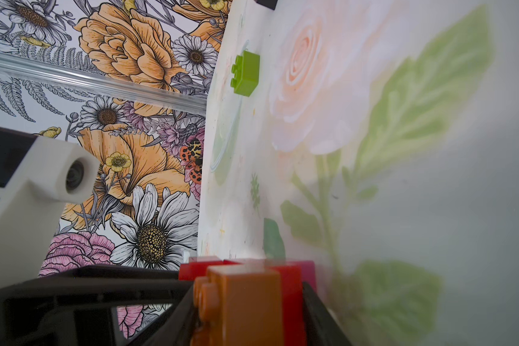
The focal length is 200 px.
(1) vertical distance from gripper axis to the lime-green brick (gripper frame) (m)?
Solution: 0.086 metres up.
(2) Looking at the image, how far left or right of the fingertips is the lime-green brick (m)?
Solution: Looks like 0.006 metres left.
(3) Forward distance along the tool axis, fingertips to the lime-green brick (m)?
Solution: That'd be 0.181 metres.
